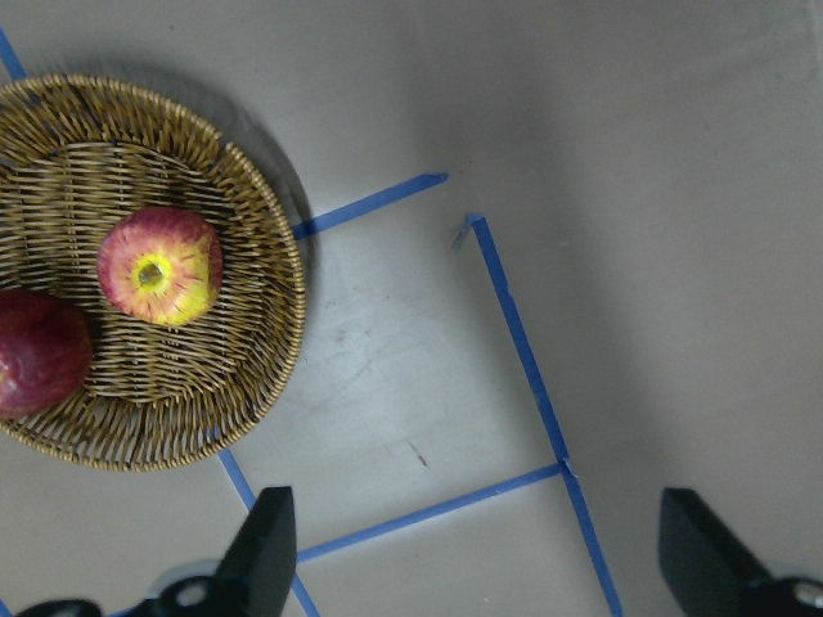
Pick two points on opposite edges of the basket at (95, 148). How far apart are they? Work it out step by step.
Actual span ≈ 24.2 cm
Edge pixels: (153, 93), (153, 469)
Span in the image = 469 - 93 = 376 px
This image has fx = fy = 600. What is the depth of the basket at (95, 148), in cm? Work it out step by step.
Depth = focal length × actual span / span in the image = 600 × 24.2 / 376 = 38.6 cm
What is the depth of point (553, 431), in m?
0.454
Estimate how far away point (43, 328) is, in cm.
35.2
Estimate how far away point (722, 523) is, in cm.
12.0
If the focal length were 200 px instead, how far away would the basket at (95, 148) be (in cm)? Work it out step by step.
Depth = focal length × actual span / span in the image = 200 × 24.2 / 376 = 12.9 cm
